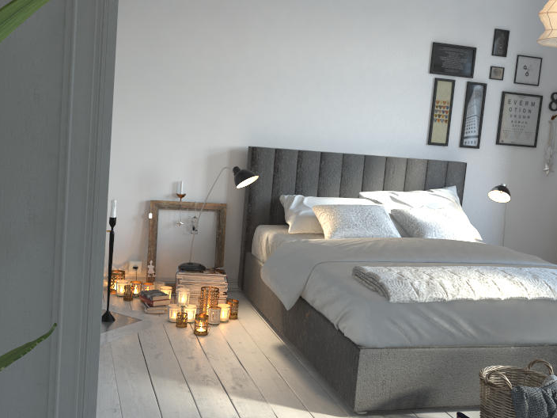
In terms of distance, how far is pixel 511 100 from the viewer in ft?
18.0

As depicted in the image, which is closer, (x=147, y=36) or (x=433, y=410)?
(x=433, y=410)

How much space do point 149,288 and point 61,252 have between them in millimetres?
3629

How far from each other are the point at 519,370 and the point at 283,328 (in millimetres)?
1421

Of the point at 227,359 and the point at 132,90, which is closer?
the point at 227,359

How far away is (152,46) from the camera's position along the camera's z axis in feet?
15.3

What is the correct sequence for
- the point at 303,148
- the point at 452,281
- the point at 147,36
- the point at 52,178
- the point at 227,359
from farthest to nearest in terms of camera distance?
the point at 303,148, the point at 147,36, the point at 227,359, the point at 452,281, the point at 52,178

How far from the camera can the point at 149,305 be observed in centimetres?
436

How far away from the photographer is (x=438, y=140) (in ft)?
17.5

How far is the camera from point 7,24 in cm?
62

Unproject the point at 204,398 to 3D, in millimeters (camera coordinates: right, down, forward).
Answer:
(-325, 834, 3092)

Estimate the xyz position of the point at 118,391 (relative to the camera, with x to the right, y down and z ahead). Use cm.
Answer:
(-71, 80, 310)

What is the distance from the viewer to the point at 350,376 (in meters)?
3.03

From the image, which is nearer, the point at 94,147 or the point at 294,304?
the point at 94,147

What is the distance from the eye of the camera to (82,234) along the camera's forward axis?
1.06 meters

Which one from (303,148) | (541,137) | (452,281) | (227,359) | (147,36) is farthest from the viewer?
(541,137)

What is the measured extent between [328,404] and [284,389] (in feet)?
0.78

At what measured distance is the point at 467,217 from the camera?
5527 millimetres

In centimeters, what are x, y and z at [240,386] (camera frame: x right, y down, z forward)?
(-18, 83, 327)

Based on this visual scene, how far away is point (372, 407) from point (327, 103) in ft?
8.58

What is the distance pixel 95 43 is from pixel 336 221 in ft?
11.1

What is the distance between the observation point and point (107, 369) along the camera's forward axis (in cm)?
335

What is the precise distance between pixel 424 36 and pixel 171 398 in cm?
338
